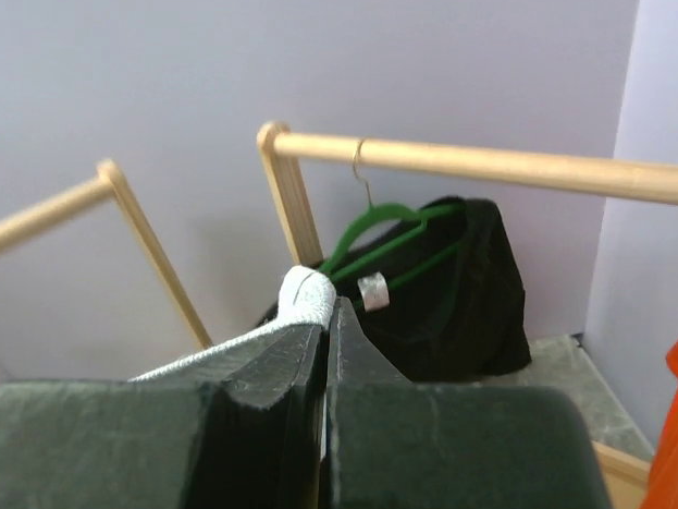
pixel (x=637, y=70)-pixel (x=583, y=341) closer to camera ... pixel (x=637, y=70)
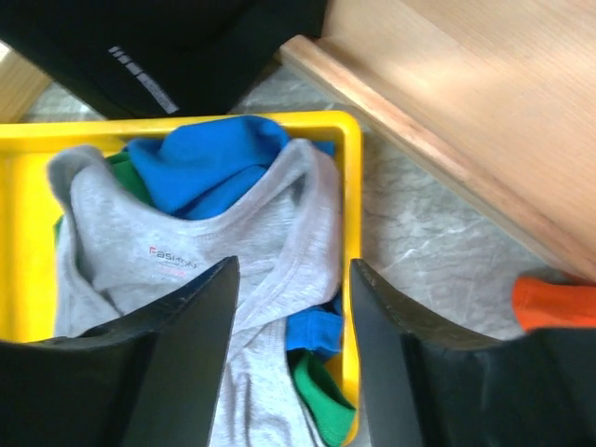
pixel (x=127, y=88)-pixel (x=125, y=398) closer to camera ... pixel (x=125, y=398)
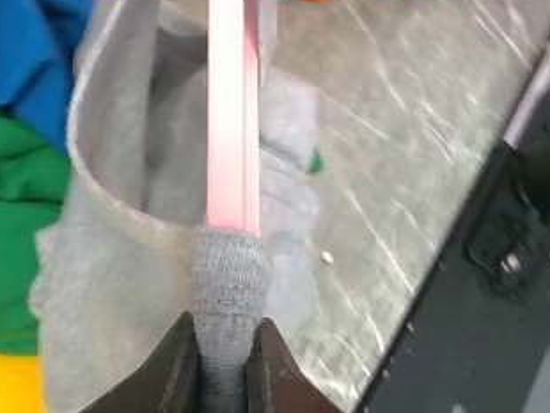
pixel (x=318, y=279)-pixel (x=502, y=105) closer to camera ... pixel (x=318, y=279)
